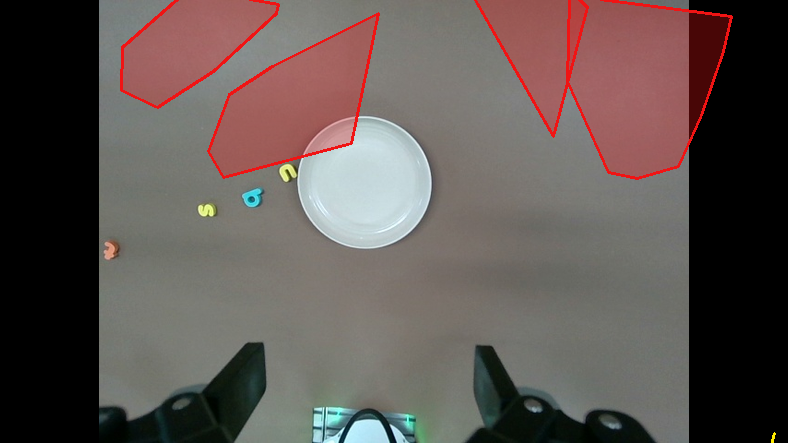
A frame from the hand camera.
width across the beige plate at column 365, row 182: 20.2 cm
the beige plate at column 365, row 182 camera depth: 55.1 cm
